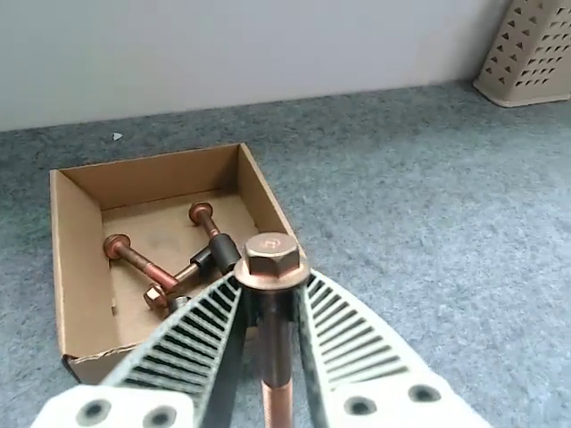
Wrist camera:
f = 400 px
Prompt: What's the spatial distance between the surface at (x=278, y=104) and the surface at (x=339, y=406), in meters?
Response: 0.45 meters

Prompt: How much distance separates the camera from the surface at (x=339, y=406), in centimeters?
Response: 7 centimeters

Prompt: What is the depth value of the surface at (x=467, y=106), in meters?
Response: 0.55 meters

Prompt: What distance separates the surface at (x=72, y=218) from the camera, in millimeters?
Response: 283 millimeters

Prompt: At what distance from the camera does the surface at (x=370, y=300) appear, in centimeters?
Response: 32 centimeters

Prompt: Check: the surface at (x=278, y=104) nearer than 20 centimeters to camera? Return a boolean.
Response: False

